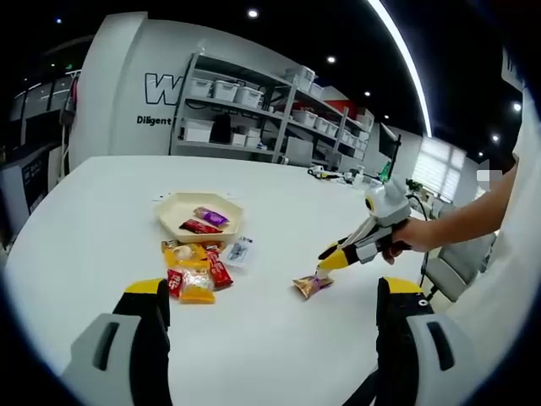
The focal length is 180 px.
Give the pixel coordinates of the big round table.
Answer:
(101, 220)

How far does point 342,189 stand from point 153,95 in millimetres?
2628

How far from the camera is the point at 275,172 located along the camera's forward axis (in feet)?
3.67

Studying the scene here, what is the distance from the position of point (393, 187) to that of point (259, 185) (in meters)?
0.60

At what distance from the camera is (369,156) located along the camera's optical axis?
499.9cm

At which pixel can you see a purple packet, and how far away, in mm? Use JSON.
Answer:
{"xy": [210, 217], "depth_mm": 396}

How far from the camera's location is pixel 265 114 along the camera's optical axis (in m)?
2.31

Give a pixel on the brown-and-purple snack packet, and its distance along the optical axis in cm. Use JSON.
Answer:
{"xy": [309, 285], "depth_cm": 28.1}

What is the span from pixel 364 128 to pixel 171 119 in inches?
181.31

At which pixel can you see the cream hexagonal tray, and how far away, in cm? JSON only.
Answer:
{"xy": [173, 209], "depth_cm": 40.5}

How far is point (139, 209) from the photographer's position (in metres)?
0.37

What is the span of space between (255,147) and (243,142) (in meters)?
0.20

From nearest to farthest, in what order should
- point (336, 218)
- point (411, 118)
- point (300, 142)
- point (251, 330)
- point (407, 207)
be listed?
point (251, 330) < point (407, 207) < point (336, 218) < point (300, 142) < point (411, 118)

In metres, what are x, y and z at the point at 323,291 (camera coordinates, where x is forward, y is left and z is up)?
(0.294, -0.091, -0.164)

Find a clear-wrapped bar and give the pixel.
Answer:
(240, 252)

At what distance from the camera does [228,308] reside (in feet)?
0.72

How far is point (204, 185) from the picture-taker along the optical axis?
0.62 metres

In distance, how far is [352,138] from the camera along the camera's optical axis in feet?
12.78

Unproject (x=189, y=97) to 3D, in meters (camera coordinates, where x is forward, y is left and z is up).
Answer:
(1.626, 0.966, 1.201)

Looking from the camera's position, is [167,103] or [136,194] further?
[167,103]

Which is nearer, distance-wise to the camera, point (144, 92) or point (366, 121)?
point (144, 92)

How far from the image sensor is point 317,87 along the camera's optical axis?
8.590 ft
